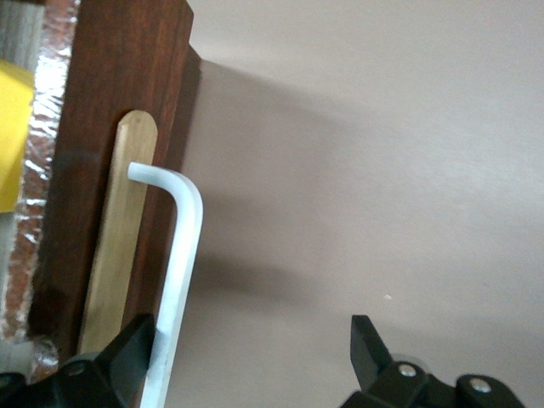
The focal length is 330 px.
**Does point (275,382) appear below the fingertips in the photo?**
Yes.

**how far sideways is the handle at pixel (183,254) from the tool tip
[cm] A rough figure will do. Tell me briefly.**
Probably 3 centimetres left.

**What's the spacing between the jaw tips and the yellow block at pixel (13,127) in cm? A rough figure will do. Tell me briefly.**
I'd put it at 17 centimetres.

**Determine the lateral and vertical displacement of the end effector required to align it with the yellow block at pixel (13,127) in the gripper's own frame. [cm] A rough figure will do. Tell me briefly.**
You'd move 13 centimetres left and 10 centimetres up.

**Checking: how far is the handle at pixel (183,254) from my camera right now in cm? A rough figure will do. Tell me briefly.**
Roughly 13 centimetres.

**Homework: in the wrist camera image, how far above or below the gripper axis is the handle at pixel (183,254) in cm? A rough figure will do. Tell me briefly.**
Looks like 5 centimetres up.

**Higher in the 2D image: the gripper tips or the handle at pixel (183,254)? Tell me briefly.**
In the 2D image, the handle at pixel (183,254) appears higher than the gripper tips.

